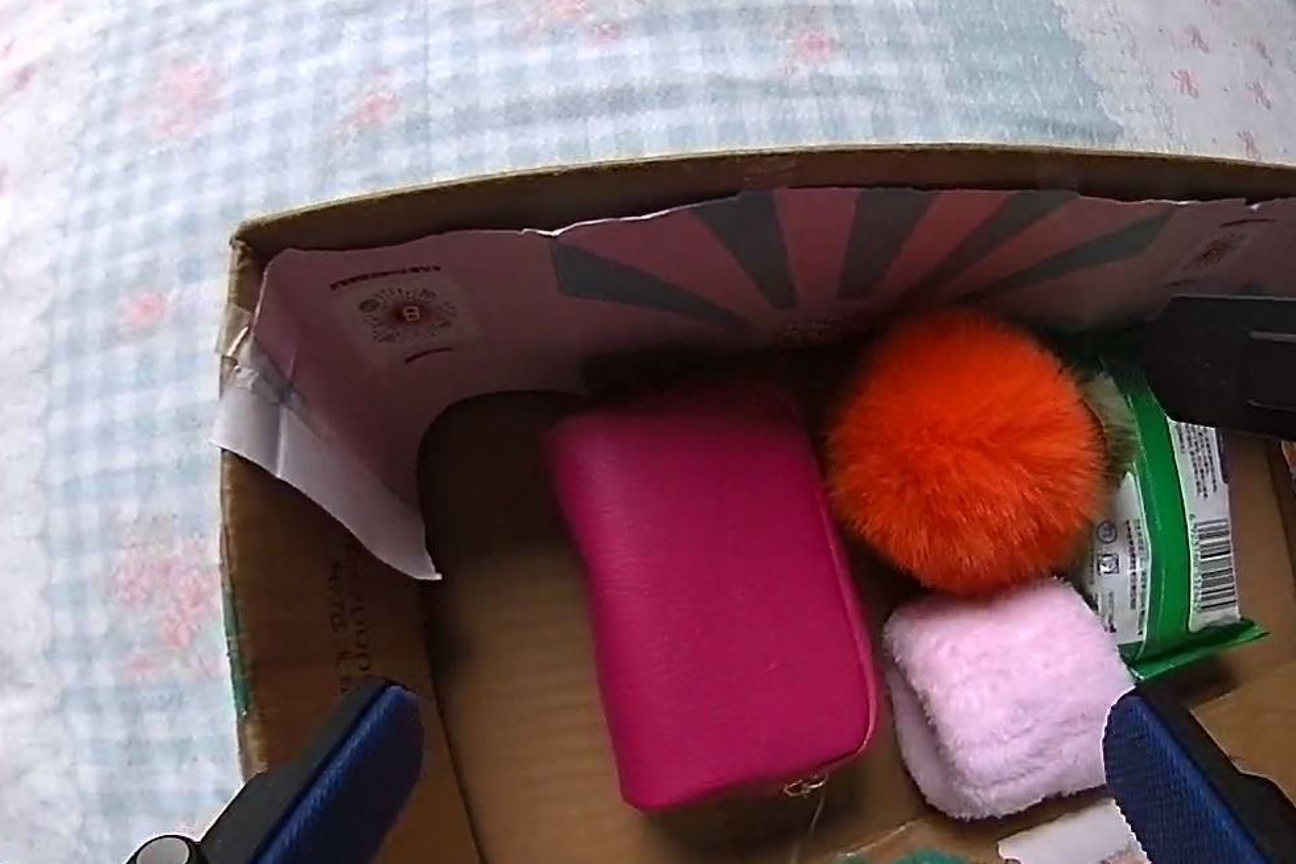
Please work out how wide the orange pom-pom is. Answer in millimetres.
A gripper closing on the orange pom-pom needs an opening of about 68 millimetres.
